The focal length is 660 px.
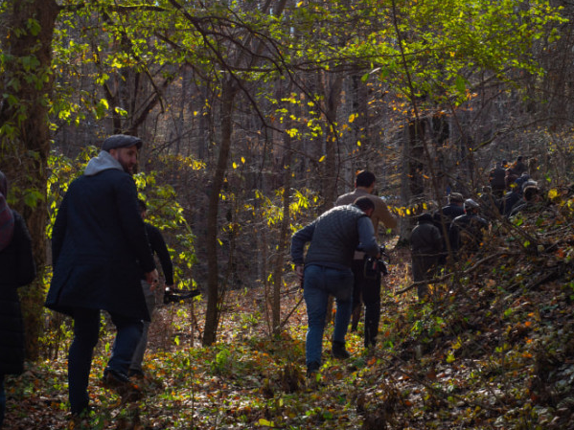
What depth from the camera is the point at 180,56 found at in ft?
28.4

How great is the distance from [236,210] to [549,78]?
5.83m

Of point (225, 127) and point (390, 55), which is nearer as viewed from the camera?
point (390, 55)

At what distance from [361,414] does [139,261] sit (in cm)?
217

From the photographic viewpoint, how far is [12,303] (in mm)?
4365

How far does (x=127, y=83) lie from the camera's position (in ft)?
52.2

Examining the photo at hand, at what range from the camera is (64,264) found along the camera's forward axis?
5145mm

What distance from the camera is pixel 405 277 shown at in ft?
53.7

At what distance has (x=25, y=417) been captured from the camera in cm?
561

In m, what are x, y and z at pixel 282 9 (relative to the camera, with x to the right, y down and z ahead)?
(-0.08, -3.51, 11.19)

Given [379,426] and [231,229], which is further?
[231,229]

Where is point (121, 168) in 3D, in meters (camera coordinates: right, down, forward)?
(-1.35, -0.38, 5.40)

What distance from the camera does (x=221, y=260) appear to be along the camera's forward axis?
1372 inches

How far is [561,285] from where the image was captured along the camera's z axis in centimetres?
656

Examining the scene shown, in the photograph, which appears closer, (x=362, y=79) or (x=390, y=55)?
(x=362, y=79)

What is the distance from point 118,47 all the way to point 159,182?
59.3 feet

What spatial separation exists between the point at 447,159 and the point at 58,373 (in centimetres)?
1395

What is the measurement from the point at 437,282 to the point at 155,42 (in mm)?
5547

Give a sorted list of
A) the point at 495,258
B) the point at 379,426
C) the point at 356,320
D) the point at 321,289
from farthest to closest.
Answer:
the point at 356,320 → the point at 495,258 → the point at 321,289 → the point at 379,426

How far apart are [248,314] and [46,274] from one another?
10717mm

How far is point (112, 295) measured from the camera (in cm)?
506

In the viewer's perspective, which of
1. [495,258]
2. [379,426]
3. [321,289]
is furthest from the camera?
[495,258]

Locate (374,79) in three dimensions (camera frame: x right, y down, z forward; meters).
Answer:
(2.38, -3.69, 17.86)
